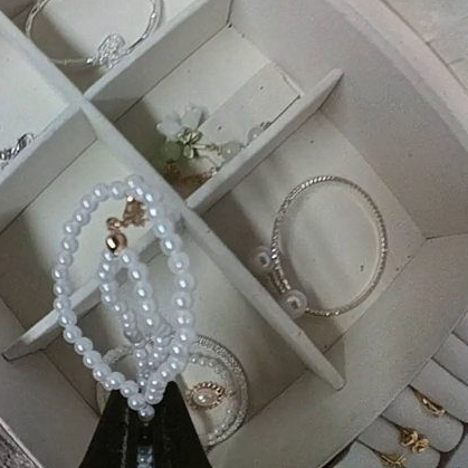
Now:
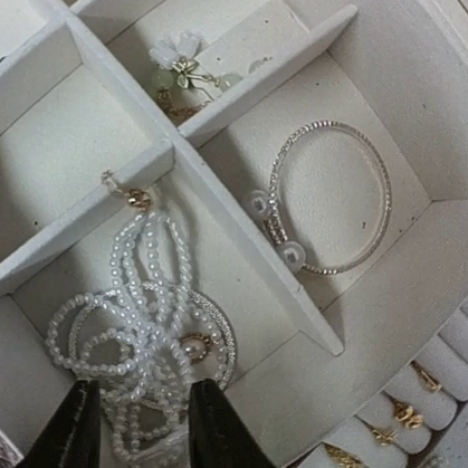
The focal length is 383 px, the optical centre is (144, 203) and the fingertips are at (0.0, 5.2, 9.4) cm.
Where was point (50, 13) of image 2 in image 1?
[66, 98]
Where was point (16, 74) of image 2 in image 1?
[39, 155]
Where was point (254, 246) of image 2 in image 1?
[257, 300]
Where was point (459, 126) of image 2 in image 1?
[443, 171]
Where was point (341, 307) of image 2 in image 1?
[344, 345]
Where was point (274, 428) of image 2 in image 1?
[286, 457]
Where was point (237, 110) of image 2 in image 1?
[238, 176]
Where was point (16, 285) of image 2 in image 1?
[48, 341]
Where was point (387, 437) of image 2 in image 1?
[394, 461]
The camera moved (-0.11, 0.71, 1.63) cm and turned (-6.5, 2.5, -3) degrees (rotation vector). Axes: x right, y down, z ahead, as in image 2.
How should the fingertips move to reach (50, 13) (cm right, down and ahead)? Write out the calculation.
Same point in image 1: (66, 98)
Lens distortion: too large to triangulate
Depth by eye ≈ 11.8 cm
Right of the camera ≈ -3.2 cm
Down from the camera ≈ -6.5 cm
From the fingertips = (right, down, depth) - fingertips = (-3.2, -6.5, 11.8) - (0.0, 5.2, 9.4) = (-3.2, -11.7, 2.4) cm
Between the fingers? no
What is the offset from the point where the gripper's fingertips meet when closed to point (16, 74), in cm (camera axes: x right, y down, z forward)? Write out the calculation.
Same point in image 1: (39, 155)
Lens distortion: too large to triangulate
Depth by eye ≈ 11.4 cm
Right of the camera ≈ -4.1 cm
Down from the camera ≈ -4.1 cm
From the fingertips = (right, down, depth) - fingertips = (-4.1, -4.1, 11.4) - (0.0, 5.2, 9.4) = (-4.1, -9.3, 2.0) cm
Between the fingers? no
